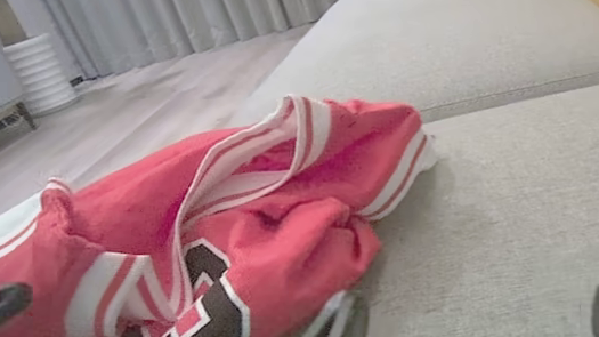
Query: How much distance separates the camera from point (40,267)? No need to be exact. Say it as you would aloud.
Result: twenty-four centimetres
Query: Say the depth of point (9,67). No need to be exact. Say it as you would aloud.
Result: three hundred sixteen centimetres
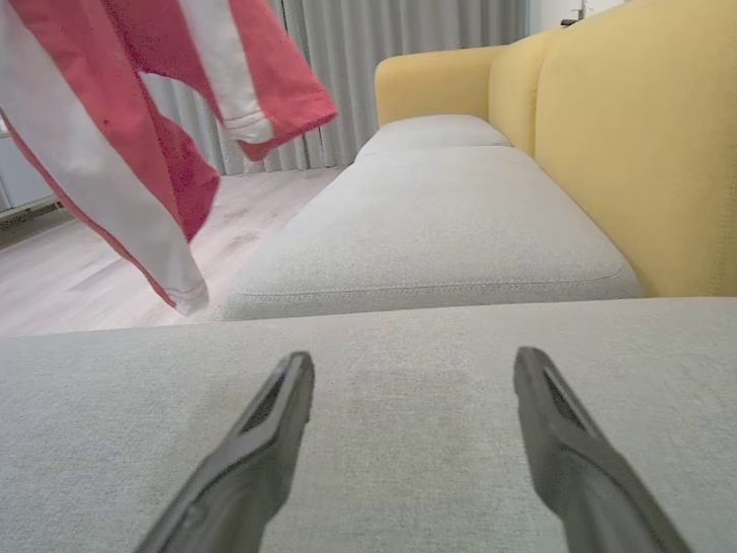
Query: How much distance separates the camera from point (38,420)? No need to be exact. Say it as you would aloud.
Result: thirty-four centimetres
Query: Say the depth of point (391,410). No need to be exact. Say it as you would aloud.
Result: thirty centimetres
